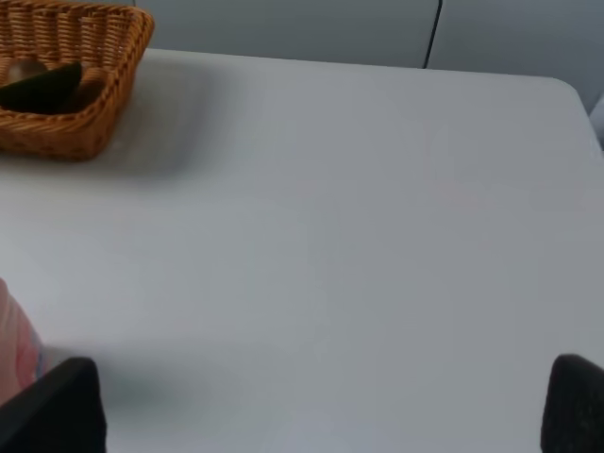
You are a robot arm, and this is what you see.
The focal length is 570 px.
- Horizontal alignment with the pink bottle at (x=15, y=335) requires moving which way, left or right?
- Left.
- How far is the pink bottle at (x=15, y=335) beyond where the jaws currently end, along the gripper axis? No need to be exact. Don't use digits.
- One hundred ninety-four millimetres.
